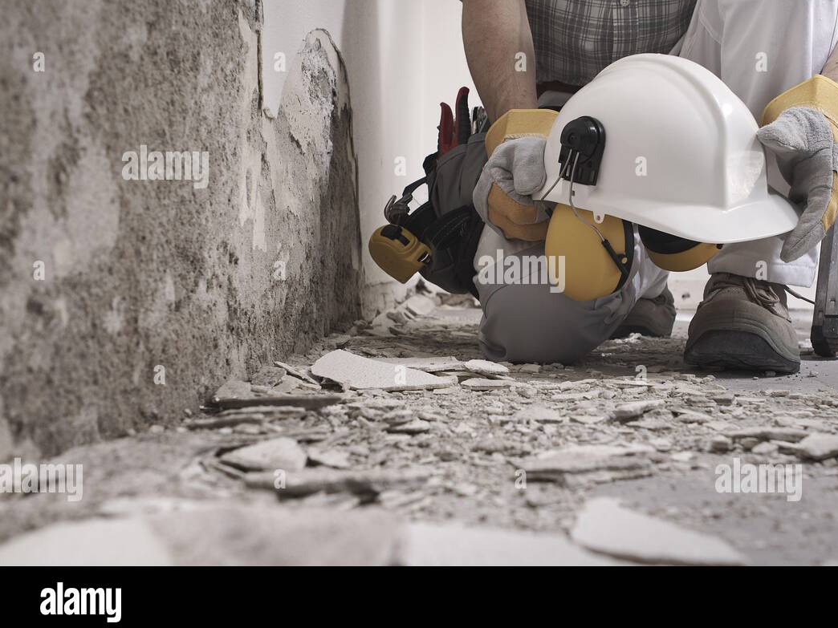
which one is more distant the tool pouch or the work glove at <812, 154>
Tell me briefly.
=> The tool pouch, it's more distant.
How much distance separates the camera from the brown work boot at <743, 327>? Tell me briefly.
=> Roughly 44.2 in.
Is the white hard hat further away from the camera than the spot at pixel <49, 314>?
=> Yes
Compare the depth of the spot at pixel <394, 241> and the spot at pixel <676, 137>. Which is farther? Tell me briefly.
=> The spot at pixel <394, 241>.
